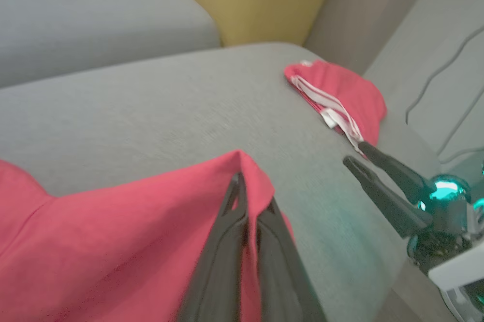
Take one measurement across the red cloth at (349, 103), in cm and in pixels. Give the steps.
Physical size ≈ 19.0 cm
Edges: (301, 62), (379, 129)
Apparent size = √((379 − 301)² + (129 − 62)²) = 103 px
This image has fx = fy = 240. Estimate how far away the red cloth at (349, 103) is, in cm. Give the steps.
Depth = focal length × physical size / apparent size = 240 × 19.0 / 103 = 44.3 cm
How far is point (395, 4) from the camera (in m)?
0.671
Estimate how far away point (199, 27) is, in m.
0.612
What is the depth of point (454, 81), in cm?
73.1
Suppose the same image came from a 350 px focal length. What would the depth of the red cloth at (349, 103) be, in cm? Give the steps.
Depth = focal length × physical size / apparent size = 350 × 19.0 / 103 = 64.6 cm
